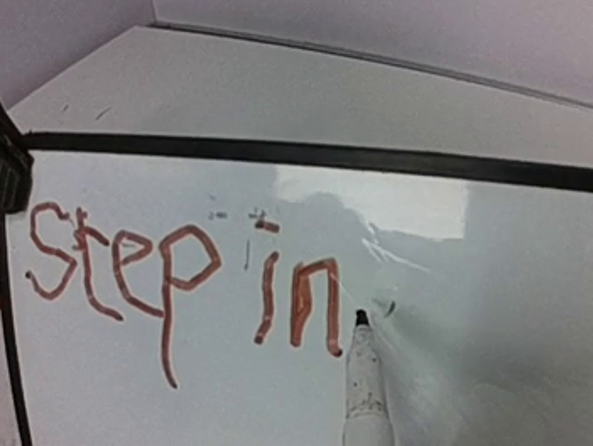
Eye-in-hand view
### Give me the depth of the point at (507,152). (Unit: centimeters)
45.2 centimeters

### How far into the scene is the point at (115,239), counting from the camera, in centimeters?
16.7 centimeters

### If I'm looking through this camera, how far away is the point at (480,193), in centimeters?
13.3 centimeters

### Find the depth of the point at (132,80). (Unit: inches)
25.4 inches

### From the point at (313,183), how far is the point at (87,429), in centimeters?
11.9 centimeters

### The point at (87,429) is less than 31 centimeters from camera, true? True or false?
true

